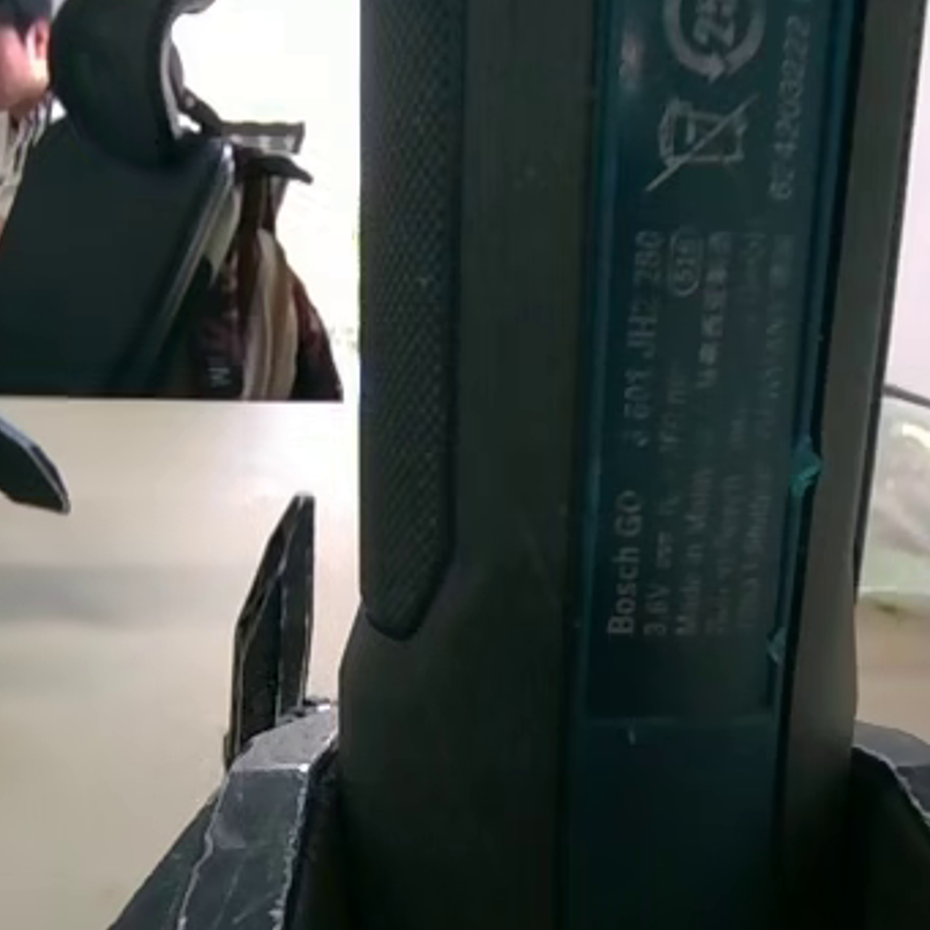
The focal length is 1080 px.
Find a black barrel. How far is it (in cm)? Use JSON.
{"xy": [598, 492], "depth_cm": 6.1}
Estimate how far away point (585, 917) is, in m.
0.07
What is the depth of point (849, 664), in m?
0.07
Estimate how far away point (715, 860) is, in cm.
6.8
